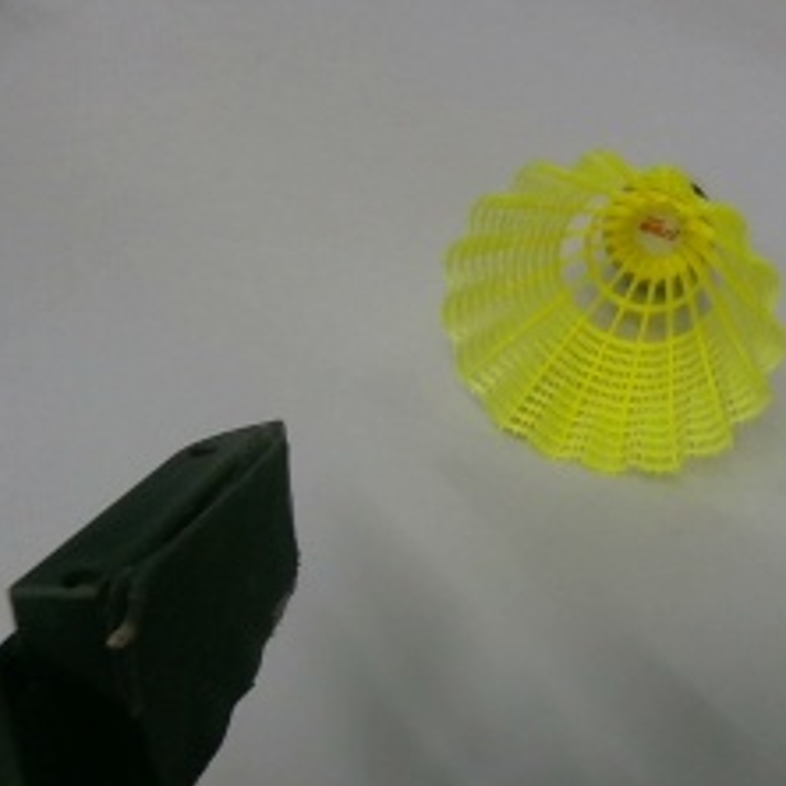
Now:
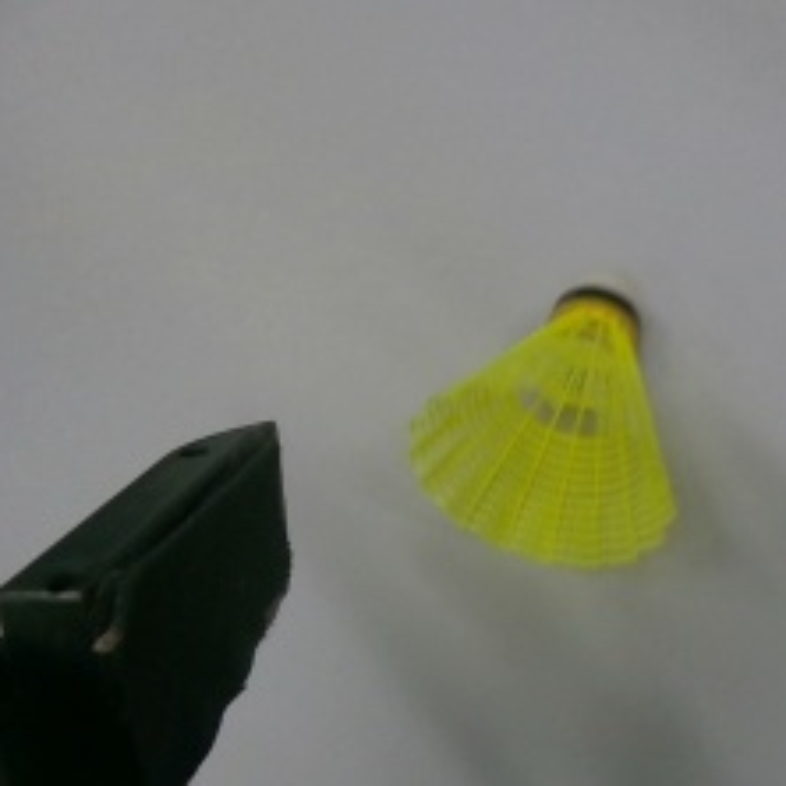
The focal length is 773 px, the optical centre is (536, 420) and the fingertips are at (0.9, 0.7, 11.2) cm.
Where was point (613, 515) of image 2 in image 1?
[675, 418]
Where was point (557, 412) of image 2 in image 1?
[619, 312]
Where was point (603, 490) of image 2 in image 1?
[666, 393]
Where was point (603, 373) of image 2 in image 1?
[671, 269]
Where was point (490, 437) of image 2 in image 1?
[539, 326]
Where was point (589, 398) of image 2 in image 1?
[656, 297]
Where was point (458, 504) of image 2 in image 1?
[500, 397]
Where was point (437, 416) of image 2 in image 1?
[476, 296]
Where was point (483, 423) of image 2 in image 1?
[530, 305]
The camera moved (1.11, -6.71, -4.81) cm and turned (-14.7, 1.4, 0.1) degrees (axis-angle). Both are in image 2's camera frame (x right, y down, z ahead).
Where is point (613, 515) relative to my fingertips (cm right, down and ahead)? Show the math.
Same point in image 1: (675, 418)
Lens distortion: small
With the camera's turn undone = (675, 418) rotated by (14.7, -1.4, -0.1) degrees = (660, 215)
Parallax in y = 215 − 515 = -300 px
Pixels from centre = 215 − 420 = -205 px
Depth = (focal length × move down − pixels from centre × move ahead) / parallax = (773 × (-6.71) − (-205) × (-4.81)) / (-300) = (-5186.83 − 986.05) / (-300) = -6172.88 / (-300) = 20.6 cm
Right of the camera = (x − centre x) × depth / focal length = (613 − 536) × 20.6 / 773 = 2.1 cm
Down from the camera = (y − centre y) × depth / focal length = (515 − 420) × 20.6 / 773 = 2.5 cm
Offset = (right, down, depth) − fingertips = (2.1, 2.5, 20.6) − (0.9, 0.7, 11.2) = (1.2, 1.8, 9.4) cm
Between the fingers? no
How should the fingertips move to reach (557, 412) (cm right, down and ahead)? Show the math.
Same point in image 1: (619, 312)
Lens distortion: small
With the camera's turn undone = (619, 312) rotated by (14.7, -1.4, -0.1) degrees = (605, 98)
Parallax in y = 98 − 412 = -314 px
Pixels from centre = 98 − 420 = -322 px
Depth = (focal length × move down − pixels from centre × move ahead) / parallax = (773 × (-6.71) − (-322) × (-4.81)) / (-314) = (-5186.83 − 1548.82) / (-314) = -6735.65 / (-314) = 21.5 cm
Right of the camera = (x − centre x) × depth / focal length = (557 − 536) × 21.5 / 773 = 0.6 cm
Down from the camera = (y − centre y) × depth / focal length = (412 − 420) × 21.5 / 773 = -0.2 cm
Offset = (right, down, depth) − fingertips = (0.6, -0.2, 21.5) − (0.9, 0.7, 11.2) = (-0.3, -0.9, 10.3) cm
Between the fingers? no
